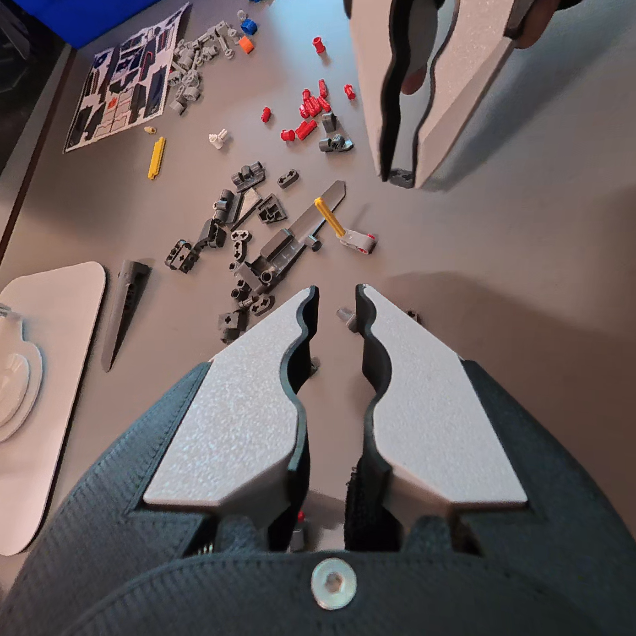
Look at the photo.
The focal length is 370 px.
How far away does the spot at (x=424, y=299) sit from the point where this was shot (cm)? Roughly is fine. 19
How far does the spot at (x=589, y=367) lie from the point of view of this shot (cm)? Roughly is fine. 14
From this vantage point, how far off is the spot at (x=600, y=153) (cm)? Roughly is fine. 17
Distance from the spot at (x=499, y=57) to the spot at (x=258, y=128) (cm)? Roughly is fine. 20
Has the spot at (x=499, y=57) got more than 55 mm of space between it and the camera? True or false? true
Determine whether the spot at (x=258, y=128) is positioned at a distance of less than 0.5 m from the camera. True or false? true
